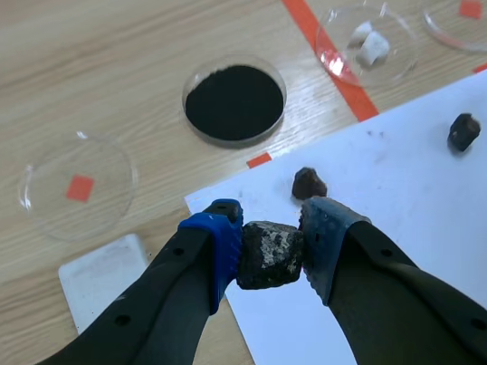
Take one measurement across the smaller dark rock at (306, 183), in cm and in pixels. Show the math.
Actual size ≈ 2.3 cm
Opposite edges: (292, 183), (324, 183)
Size in the image = 324 - 292 = 32 px
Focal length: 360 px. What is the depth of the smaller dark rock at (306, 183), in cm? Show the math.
Distance = focal length * actual size / size in the image = 360 * 2.3 / 32 = 25.9 cm
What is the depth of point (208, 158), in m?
0.289
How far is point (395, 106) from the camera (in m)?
0.298
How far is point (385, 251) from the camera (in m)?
0.100
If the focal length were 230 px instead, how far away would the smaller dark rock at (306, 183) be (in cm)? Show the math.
Distance = focal length * actual size / size in the image = 230 * 2.3 / 32 = 16.5 cm
